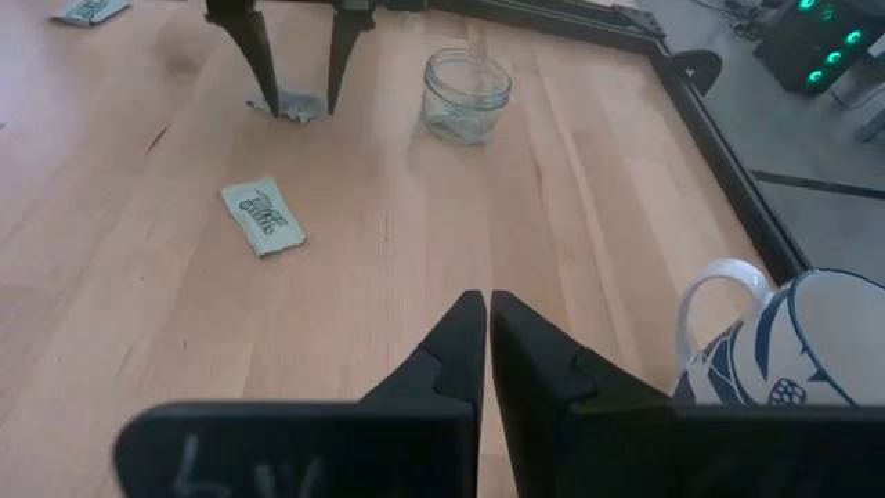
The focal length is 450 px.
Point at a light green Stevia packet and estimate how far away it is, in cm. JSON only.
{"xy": [253, 199], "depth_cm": 29.6}
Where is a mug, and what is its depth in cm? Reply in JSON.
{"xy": [797, 354], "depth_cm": 18.2}
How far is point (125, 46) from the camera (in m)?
0.364
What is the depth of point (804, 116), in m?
2.713
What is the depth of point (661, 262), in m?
0.348
